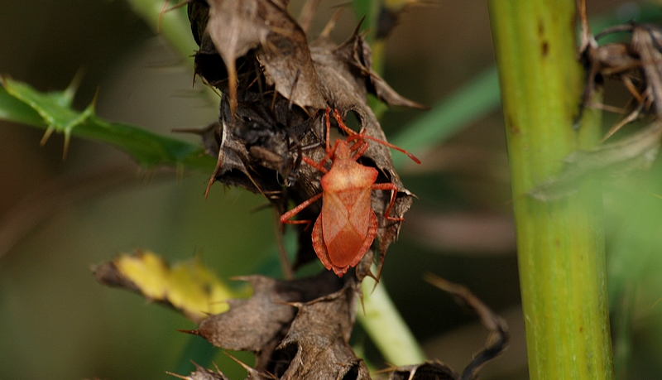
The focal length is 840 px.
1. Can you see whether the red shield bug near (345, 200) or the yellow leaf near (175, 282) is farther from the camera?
The yellow leaf
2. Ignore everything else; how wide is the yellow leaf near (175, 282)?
5 millimetres
